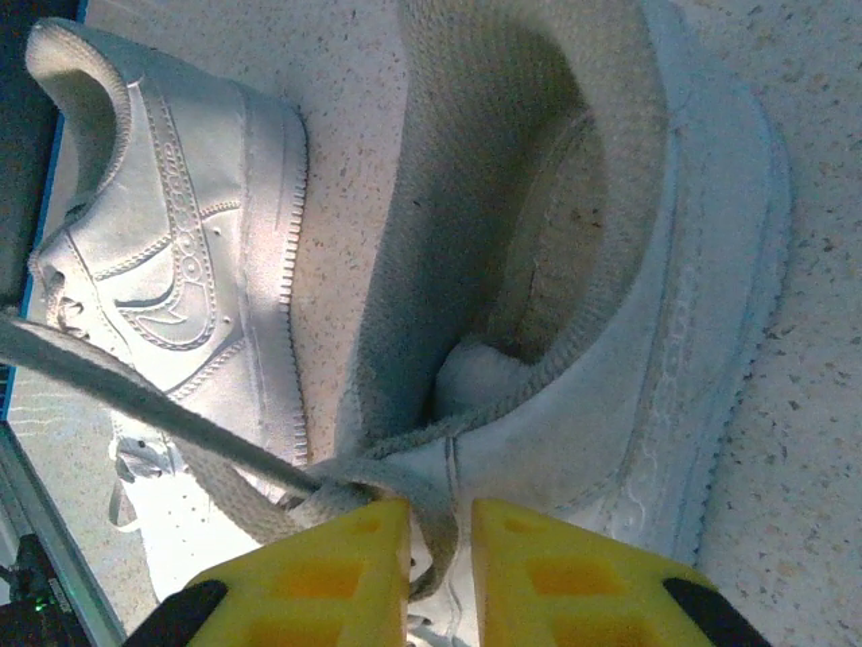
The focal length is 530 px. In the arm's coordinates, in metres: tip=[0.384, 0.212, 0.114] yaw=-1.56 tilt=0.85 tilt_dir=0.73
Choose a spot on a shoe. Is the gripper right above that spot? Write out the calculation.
Shoe: at (166, 266)
Going straight down, the gripper lands at: (440, 524)
Offset right in the image ≈ -0.168 m
Offset up in the image ≈ 0.081 m
Image right, in the arm's axes = (cos(yaw), sin(yaw)) = (cos(-1.56), sin(-1.56)) = (0.011, -1.000)
Image up, in the arm's axes = (-sin(yaw), cos(yaw)) = (1.000, 0.011)
Move = offset right × image right + offset up × image up = -0.168 × (0.011, -1.000) + 0.081 × (1.000, 0.011) = (0.079, 0.169) m
Goal = tip + move = (0.384, 0.212) + (0.079, 0.169) = (0.463, 0.381) m
Length of the move = √(0.079² + 0.169²) = 0.187 m
Lined up (within 0.02 m)? 0.187 ≥ 0.02, so no
